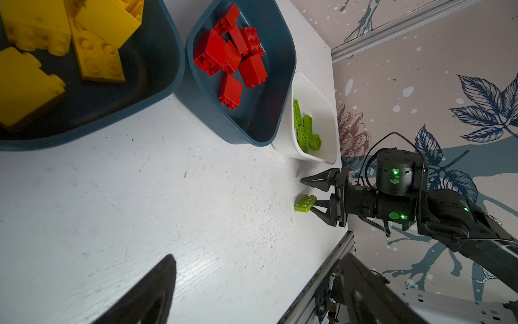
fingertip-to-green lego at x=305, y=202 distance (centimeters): 37
